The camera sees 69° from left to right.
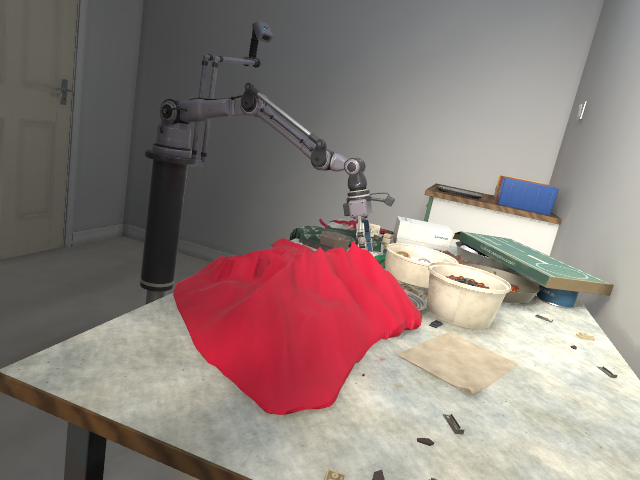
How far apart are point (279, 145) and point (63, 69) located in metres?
1.362

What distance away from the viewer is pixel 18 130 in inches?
103.01

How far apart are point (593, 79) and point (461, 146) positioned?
0.754 metres

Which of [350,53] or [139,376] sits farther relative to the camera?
[350,53]

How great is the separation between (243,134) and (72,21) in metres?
1.184

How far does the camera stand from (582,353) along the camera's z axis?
948mm

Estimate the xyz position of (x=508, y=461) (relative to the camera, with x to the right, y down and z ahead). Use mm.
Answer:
(225, 264, 556)

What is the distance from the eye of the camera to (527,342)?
37.41 inches

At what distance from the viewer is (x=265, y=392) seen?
0.583 meters

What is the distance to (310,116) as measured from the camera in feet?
9.899

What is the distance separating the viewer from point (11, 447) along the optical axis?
1391 millimetres

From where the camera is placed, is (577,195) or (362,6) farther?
(362,6)

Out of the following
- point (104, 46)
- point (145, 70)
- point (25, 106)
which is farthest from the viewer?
point (145, 70)

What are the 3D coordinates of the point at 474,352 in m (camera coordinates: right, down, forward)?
(0.280, 0.204, 0.846)

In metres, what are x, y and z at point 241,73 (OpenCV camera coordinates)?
(-0.524, -1.112, 3.116)

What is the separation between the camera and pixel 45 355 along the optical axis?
23.19 inches

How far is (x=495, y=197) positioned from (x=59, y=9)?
2.674 meters

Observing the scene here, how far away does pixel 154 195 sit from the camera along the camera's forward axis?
157.9cm

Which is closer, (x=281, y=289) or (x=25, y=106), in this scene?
(x=281, y=289)

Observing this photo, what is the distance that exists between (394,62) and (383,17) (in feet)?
0.885

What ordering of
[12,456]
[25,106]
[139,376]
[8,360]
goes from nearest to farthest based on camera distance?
[139,376] < [12,456] < [8,360] < [25,106]

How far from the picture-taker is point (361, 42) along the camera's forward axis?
9.326ft

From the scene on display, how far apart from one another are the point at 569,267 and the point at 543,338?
1.476ft
